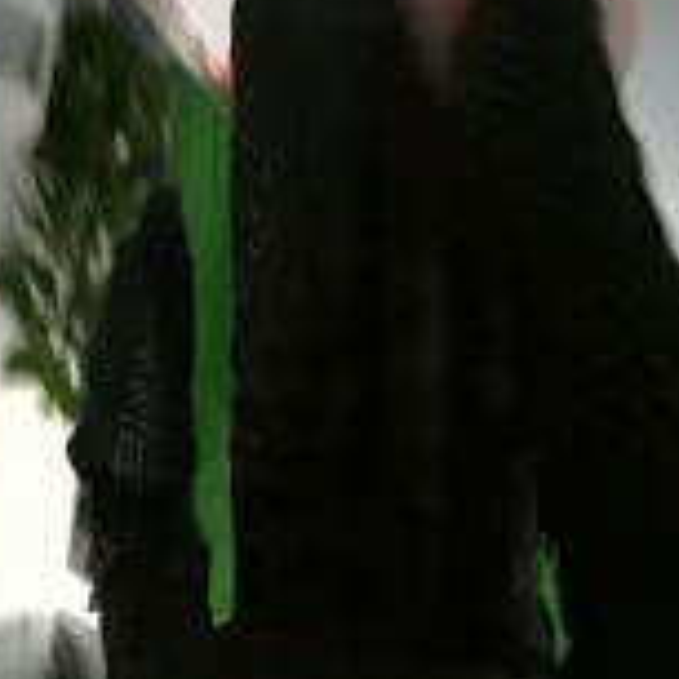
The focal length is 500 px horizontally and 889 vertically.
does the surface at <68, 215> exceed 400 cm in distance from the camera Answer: no
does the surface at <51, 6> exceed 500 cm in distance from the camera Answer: no
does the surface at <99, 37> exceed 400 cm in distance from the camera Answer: no
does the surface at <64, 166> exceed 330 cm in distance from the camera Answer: no
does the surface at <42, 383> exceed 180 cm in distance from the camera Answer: yes
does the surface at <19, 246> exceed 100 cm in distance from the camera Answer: yes
